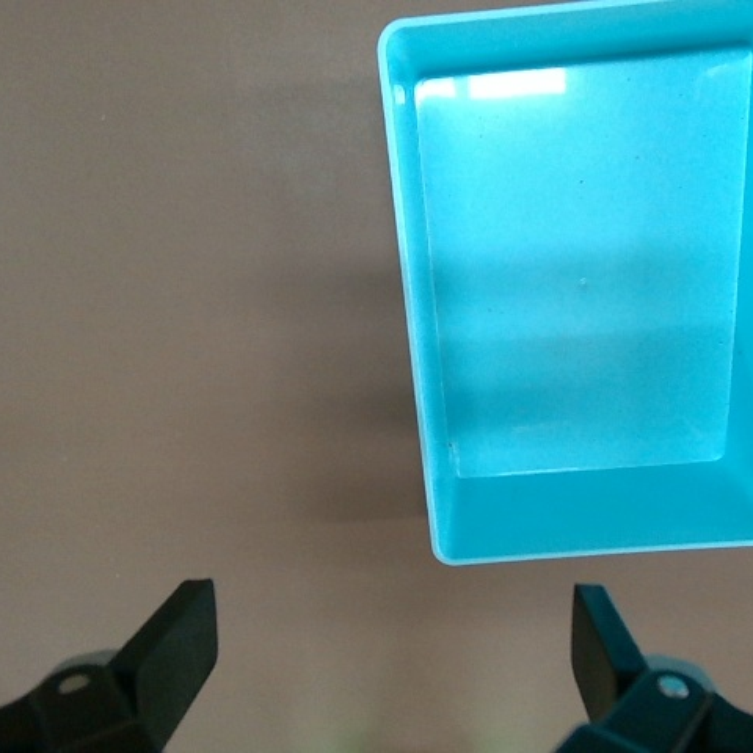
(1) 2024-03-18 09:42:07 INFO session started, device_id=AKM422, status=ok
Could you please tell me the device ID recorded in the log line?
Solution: AKM422
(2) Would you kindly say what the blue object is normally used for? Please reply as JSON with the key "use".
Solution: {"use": "holding or storing items"}
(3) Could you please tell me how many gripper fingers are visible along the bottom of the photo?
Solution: Two gripper fingers
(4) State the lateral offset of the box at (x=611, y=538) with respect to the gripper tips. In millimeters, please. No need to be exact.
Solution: 125 to the right
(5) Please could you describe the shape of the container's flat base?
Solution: Roughly rectangular
